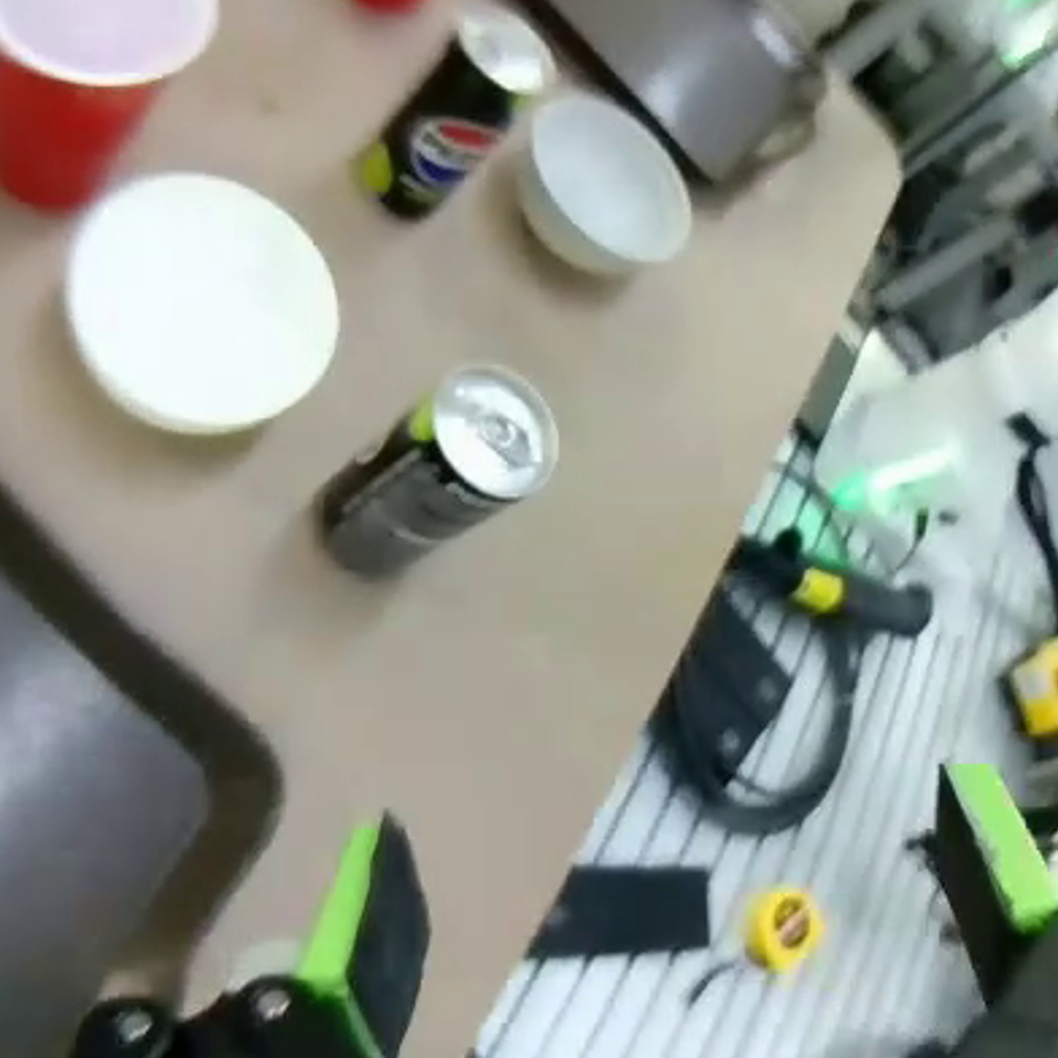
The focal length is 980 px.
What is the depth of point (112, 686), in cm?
32.2
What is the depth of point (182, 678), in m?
0.32
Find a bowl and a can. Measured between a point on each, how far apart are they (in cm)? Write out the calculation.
Bowl: at (201, 298), depth: about 36.3 cm
Can: at (470, 452), depth: about 30.9 cm
Offset across the image: about 13.3 cm
Depth offset = 36.3 - 30.9 = 5.4 cm
Straight-line distance = sqrt(offset across the image^2 + depth offset^2) = sqrt(13.3^2 + 5.4^2) = 14.4 cm
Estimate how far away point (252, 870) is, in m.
0.33
